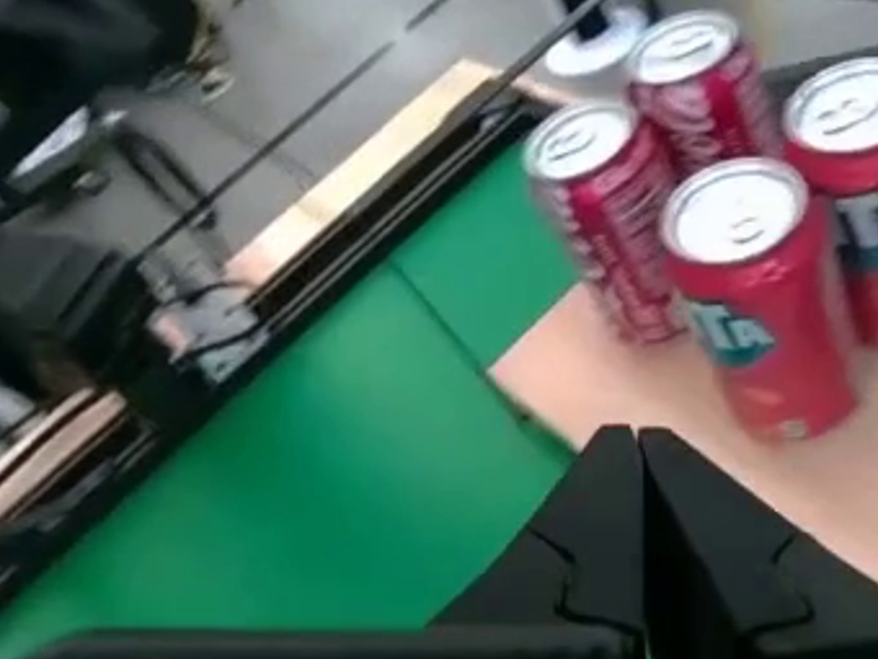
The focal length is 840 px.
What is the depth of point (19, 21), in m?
0.304
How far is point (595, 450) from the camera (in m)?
0.096
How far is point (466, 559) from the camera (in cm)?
47.0
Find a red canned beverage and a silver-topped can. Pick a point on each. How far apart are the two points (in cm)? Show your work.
Red canned beverage: at (745, 223), depth ≈ 31.4 cm
Silver-topped can: at (595, 156), depth ≈ 37.3 cm
Difference across the image ≈ 6.5 cm
Depth difference = 37.3 - 31.4 = 5.9 cm
Total distance = sqrt(difference across the image^2 + depth difference^2) = sqrt(6.5^2 + 5.9^2) = 8.8 cm
